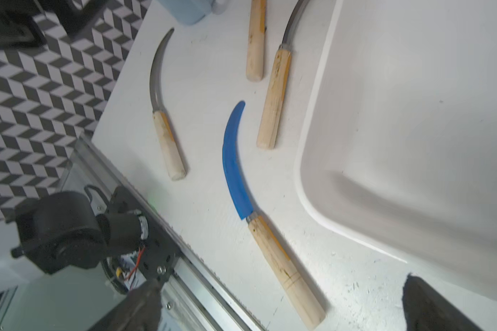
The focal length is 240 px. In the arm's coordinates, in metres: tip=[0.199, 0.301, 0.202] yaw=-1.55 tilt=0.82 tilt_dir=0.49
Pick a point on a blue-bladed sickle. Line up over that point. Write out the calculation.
Blue-bladed sickle: pixel (233, 185)
Spot straight below the gripper: (345, 243)
Gap right in the picture ≈ -0.143 m
Gap up in the picture ≈ 0.065 m
Picture right, in the arm's axes = (cos(yaw), sin(yaw)) = (cos(-1.55), sin(-1.55)) = (0.021, -1.000)
Picture up, in the arm's axes = (-sin(yaw), cos(yaw)) = (1.000, 0.021)
Move = gap right × picture right + gap up × picture up = -0.143 × (0.021, -1.000) + 0.065 × (1.000, 0.021) = (0.062, 0.144) m
Target = tip + move = (0.199, 0.301) + (0.062, 0.144) = (0.261, 0.445) m
Length of the move = √(0.062² + 0.144²) = 0.157 m
Lined up already (within 0.02 m)? 0.157 ≥ 0.02, so no
